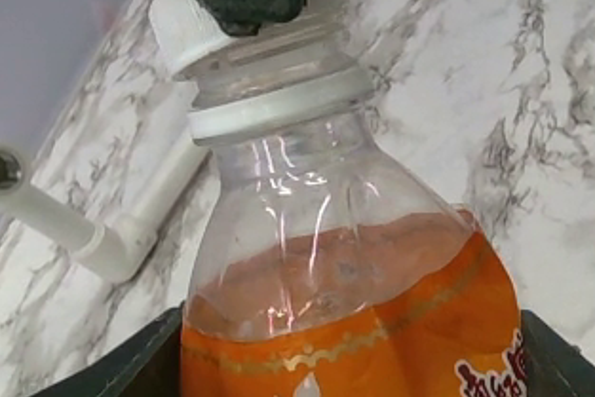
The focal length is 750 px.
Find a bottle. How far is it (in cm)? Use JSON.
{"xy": [356, 392], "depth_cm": 10.1}
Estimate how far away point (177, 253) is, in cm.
56.4
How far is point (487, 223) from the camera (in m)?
0.442
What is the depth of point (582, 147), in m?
0.440
